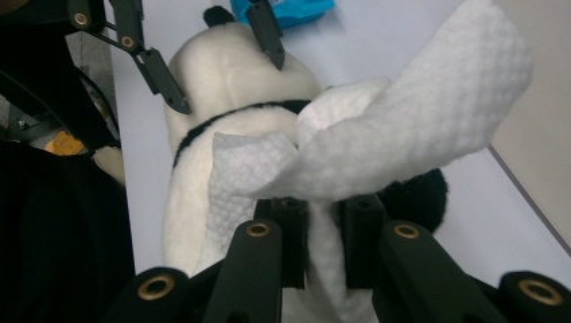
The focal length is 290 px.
The distance between the camera and the white wet wipe at (404, 121) comes out to 7 cm.
The distance between the camera and the spot at pixel (86, 268) comes out to 31 cm.
The distance between the camera and the spot at pixel (536, 137) comes out to 21 cm.
The distance between the camera and the spot at pixel (396, 123) comes out to 7 cm.
The distance between the camera and the spot at pixel (327, 140) comes out to 7 cm.
